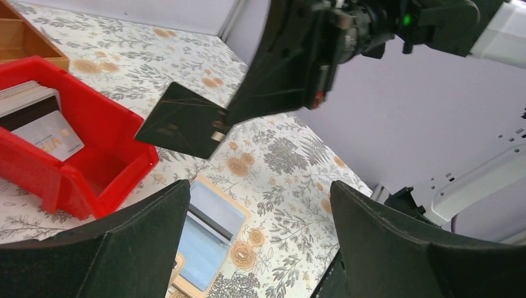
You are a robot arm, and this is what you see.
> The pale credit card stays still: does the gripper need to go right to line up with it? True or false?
false
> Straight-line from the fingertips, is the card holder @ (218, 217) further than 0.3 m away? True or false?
false
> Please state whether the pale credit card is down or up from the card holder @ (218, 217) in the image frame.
up
